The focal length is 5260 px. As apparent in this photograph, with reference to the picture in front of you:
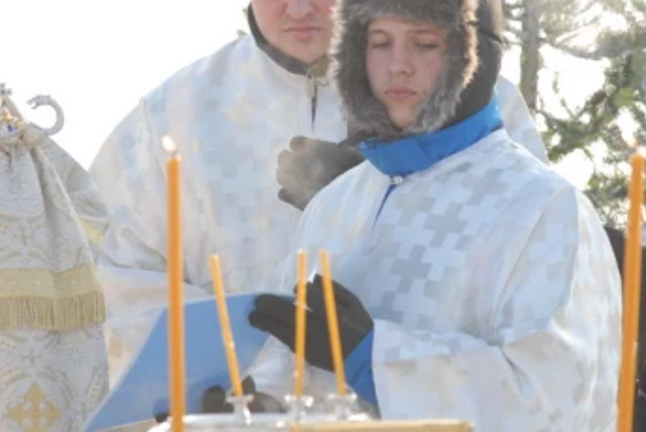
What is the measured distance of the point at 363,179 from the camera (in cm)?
1037

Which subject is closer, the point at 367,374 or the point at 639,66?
the point at 367,374

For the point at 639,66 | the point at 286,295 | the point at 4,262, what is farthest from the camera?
the point at 639,66

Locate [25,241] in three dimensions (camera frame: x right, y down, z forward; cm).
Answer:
(-68, 6, 1205)

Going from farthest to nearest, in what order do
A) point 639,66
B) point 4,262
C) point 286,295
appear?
point 639,66, point 4,262, point 286,295

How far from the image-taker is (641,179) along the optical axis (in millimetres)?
5771

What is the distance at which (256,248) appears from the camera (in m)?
12.1

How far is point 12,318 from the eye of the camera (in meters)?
11.9

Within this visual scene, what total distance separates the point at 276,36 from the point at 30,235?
29.0 inches

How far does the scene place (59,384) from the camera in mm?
12115

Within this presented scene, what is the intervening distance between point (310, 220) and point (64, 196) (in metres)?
1.77

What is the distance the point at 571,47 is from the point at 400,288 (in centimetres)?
1638

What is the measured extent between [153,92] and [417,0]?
289 cm

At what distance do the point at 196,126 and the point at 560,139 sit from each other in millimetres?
13710

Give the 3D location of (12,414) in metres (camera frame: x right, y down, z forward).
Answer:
(-0.71, 0.45, 12.00)

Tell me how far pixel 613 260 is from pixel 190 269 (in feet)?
7.92

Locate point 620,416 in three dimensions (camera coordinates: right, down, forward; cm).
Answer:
(33, 22, 591)

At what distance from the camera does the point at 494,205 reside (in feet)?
31.8

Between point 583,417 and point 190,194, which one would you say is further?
point 190,194

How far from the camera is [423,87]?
9834mm

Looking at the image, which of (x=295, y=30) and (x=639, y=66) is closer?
(x=295, y=30)

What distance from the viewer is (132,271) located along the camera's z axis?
39.3ft

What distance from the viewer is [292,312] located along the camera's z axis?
892 centimetres
